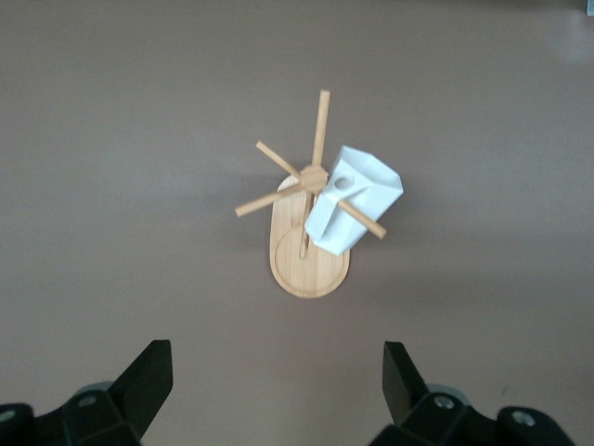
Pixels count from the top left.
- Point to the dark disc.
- Not in frame.
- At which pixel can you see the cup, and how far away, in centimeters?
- (361,199), 36.6 cm
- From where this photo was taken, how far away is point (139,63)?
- 61.5 cm.
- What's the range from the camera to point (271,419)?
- 65.2 cm.
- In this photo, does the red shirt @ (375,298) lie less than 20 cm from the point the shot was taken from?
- Not in frame.
